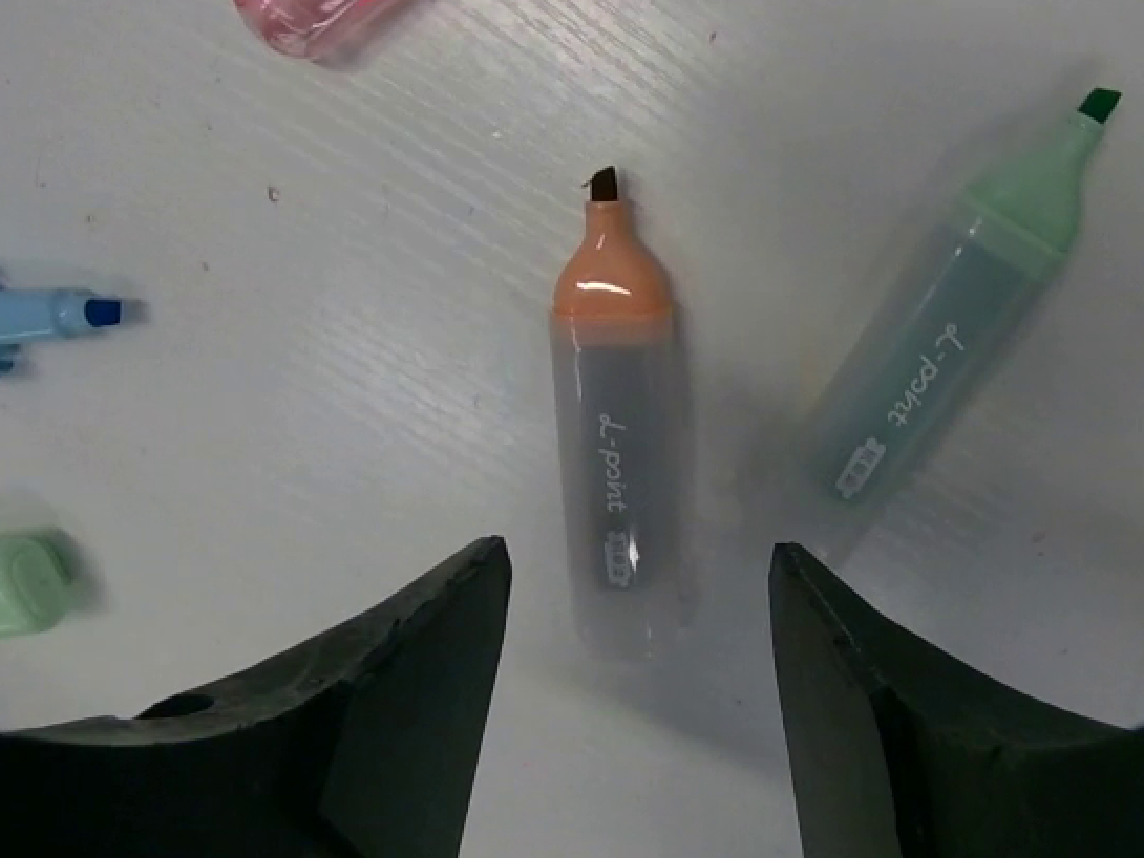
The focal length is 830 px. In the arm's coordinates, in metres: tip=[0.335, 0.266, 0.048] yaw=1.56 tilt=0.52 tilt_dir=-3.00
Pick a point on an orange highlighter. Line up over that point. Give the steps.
Orange highlighter: pixel (613, 303)
Spot straight below the gripper: (650, 504)
Gap right in the image ~ -0.005 m
Gap up in the image ~ 0.043 m
Image right, in the arm's axes = (cos(yaw), sin(yaw)) = (cos(1.56), sin(1.56)) = (0.011, 1.000)
Image up, in the arm's axes = (-sin(yaw), cos(yaw)) = (-1.000, 0.011)
Move = gap right * image right + gap up * image up = -0.005 * (0.011, 1.000) + 0.043 * (-1.000, 0.011) = (-0.043, -0.005) m
New position = tip + move = (0.335, 0.266) + (-0.043, -0.005) = (0.292, 0.261) m
Distance to move = sqrt((-0.043)**2 + (-0.005)**2) = 0.043 m
Lined up to begin with (within 0.02 m)? 0.043 >= 0.02, so no
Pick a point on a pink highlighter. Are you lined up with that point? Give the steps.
Pink highlighter: pixel (309, 7)
Spot straight below the gripper: (650, 504)
Gap right in the image ~ -0.058 m
Gap up in the image ~ 0.093 m
Image right, in the arm's axes = (cos(yaw), sin(yaw)) = (cos(1.56), sin(1.56)) = (0.011, 1.000)
Image up, in the arm's axes = (-sin(yaw), cos(yaw)) = (-1.000, 0.011)
Move = gap right * image right + gap up * image up = -0.058 * (0.011, 1.000) + 0.093 * (-1.000, 0.011) = (-0.094, -0.057) m
New position = tip + move = (0.335, 0.266) + (-0.094, -0.057) = (0.241, 0.209) m
Distance to move = sqrt((-0.094)**2 + (-0.057)**2) = 0.110 m
Lined up (within 0.02 m)? 0.110 >= 0.02, so no
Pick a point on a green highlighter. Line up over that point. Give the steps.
Green highlighter: pixel (1006, 238)
Spot straight below the gripper: (650, 504)
Gap right in the image ~ 0.065 m
Gap up in the image ~ 0.055 m
Image right, in the arm's axes = (cos(yaw), sin(yaw)) = (cos(1.56), sin(1.56)) = (0.011, 1.000)
Image up, in the arm's axes = (-sin(yaw), cos(yaw)) = (-1.000, 0.011)
Move = gap right * image right + gap up * image up = 0.065 * (0.011, 1.000) + 0.055 * (-1.000, 0.011) = (-0.054, 0.066) m
New position = tip + move = (0.335, 0.266) + (-0.054, 0.066) = (0.281, 0.332) m
Distance to move = sqrt((-0.054)**2 + 0.066**2) = 0.085 m
Lined up to begin with (within 0.02 m)? 0.085 >= 0.02, so no
